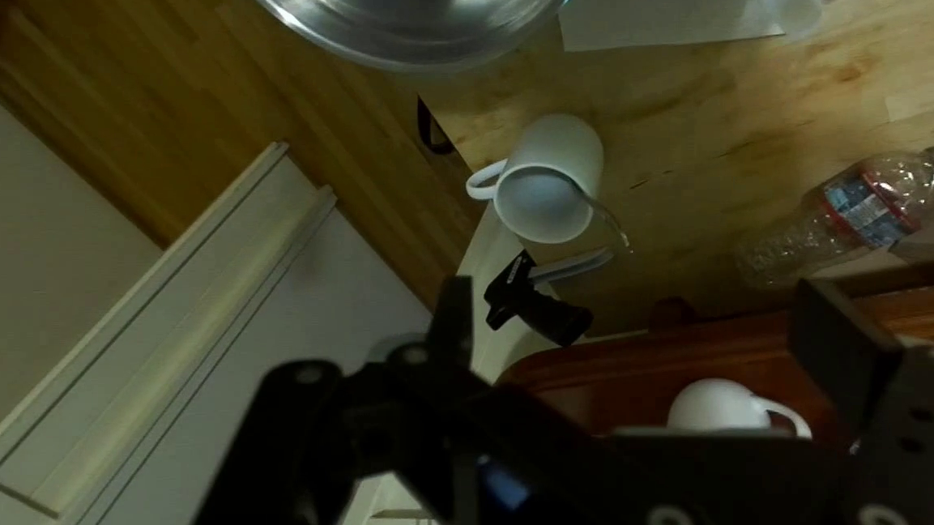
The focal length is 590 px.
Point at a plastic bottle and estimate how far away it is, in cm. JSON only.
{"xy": [873, 207], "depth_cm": 46.2}
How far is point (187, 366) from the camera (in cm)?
143.2
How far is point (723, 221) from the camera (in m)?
0.564
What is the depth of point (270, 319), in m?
1.659
